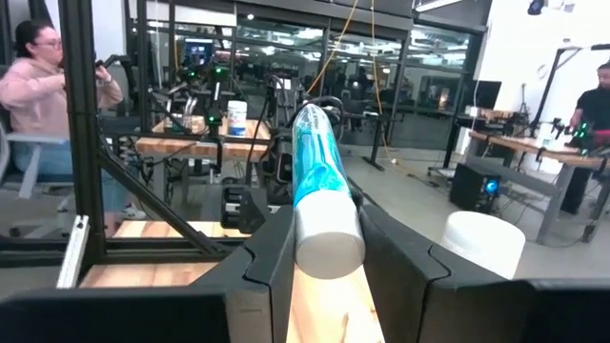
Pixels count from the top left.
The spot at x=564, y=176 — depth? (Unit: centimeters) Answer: ~267 cm
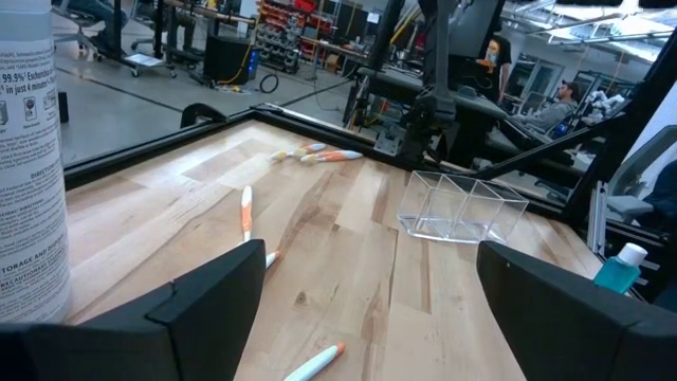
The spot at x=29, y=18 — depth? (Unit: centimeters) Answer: ~15 cm
